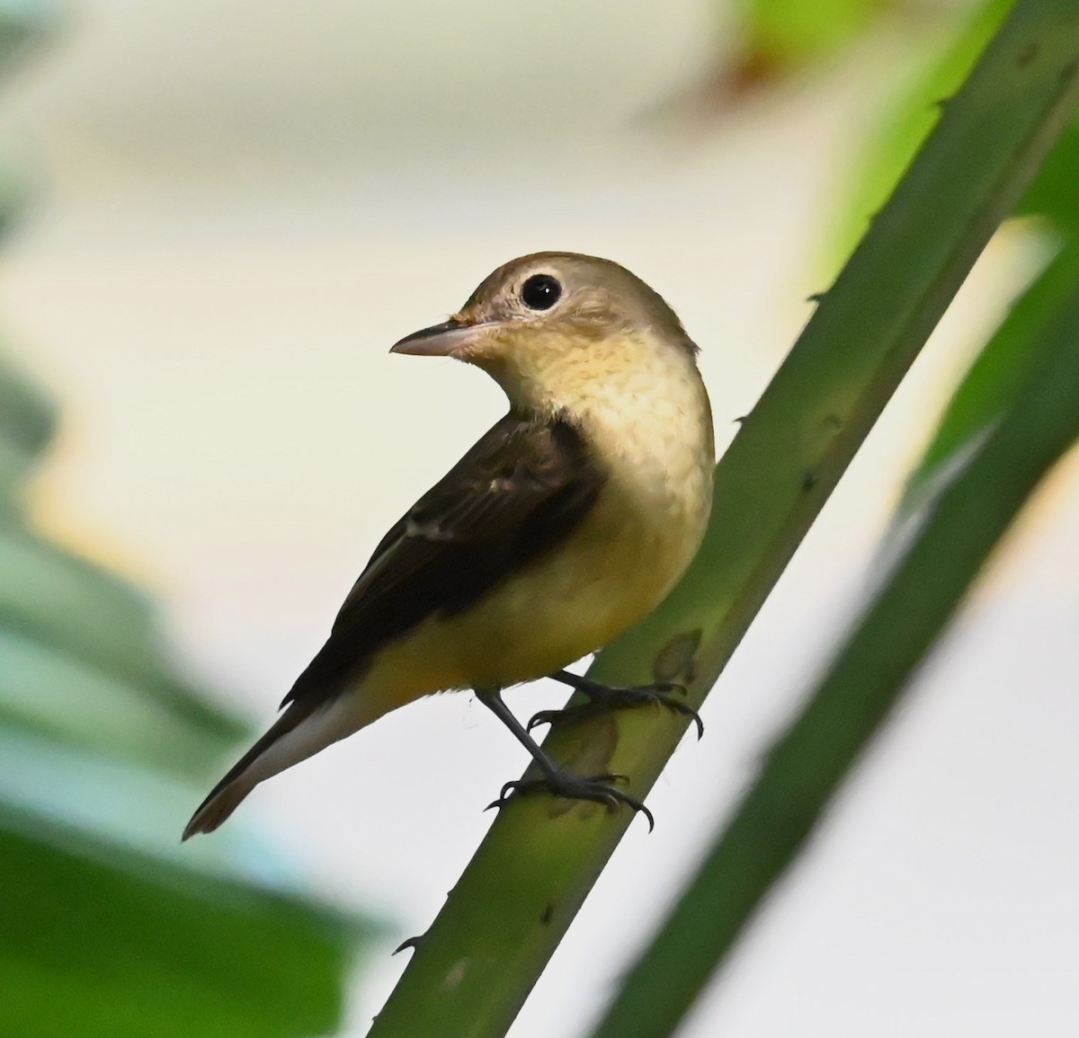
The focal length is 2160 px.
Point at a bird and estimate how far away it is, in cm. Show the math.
Pixel: (523, 523)
Endpoints: (212, 829), (665, 303)
Size in pixels = sqrt((665 - 212)**2 + (829 - 303)**2) = 694 px
True size ~ 10.4 cm
Distance = focal length * true size / size in pixels = 2160 * 10.4 / 694 = 32.4 cm
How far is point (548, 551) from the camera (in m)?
0.319
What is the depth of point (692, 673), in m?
0.259
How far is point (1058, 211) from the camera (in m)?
0.311
